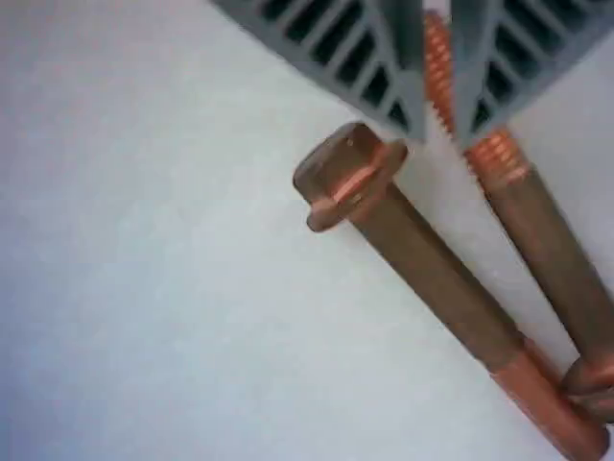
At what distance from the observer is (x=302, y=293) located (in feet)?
0.545

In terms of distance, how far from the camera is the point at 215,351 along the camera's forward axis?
15.9cm

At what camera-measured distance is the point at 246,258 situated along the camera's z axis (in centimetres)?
16.9

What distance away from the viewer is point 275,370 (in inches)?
6.23

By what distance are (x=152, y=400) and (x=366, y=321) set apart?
0.082 metres

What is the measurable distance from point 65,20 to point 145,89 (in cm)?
5.0

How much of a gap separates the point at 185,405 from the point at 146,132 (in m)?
0.109

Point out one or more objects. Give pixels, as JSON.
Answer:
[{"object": "bolt", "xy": [542, 241]}]

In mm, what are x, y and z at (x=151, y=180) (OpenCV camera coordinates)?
(-63, -20, 176)

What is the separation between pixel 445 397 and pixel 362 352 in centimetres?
3.4

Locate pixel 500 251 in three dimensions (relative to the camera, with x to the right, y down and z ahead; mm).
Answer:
(78, 8, 174)

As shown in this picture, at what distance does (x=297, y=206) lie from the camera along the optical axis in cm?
17.6

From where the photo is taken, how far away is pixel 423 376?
0.524ft

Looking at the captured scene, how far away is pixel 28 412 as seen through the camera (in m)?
0.151

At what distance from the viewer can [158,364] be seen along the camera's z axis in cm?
15.7
